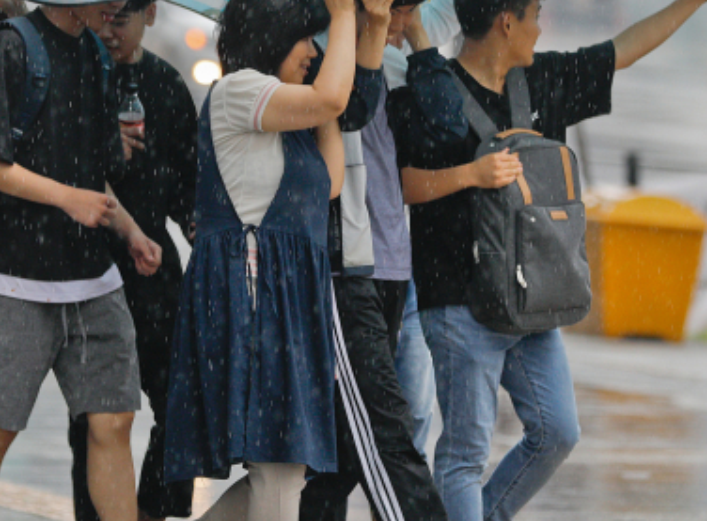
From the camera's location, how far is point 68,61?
10844mm

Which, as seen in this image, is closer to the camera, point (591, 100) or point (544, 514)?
point (591, 100)

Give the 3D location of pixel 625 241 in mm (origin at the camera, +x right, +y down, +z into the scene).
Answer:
(1806, -125, 27082)

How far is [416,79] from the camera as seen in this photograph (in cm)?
1117

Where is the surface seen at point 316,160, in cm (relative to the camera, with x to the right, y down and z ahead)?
(-9, -26, 1051)

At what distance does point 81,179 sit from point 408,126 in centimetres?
98

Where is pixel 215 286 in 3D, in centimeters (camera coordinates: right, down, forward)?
(-35, 7, 1039)

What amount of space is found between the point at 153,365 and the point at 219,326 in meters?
1.41

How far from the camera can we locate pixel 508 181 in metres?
10.9

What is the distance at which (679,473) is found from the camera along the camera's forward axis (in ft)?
57.5

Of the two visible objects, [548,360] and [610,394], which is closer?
[548,360]

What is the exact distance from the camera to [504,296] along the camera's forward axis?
35.8 ft

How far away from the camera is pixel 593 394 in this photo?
73.8ft

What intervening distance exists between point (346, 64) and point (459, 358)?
1.34 metres

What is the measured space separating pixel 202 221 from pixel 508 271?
34.7 inches

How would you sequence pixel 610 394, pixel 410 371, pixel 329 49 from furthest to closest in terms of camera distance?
1. pixel 610 394
2. pixel 410 371
3. pixel 329 49

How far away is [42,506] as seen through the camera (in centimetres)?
1539

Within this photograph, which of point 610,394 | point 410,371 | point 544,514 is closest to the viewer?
point 410,371

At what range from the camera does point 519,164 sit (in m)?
11.0

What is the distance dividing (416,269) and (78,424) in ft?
3.53

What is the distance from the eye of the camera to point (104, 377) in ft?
35.6

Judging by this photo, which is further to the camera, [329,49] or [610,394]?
[610,394]

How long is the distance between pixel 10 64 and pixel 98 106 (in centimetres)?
39
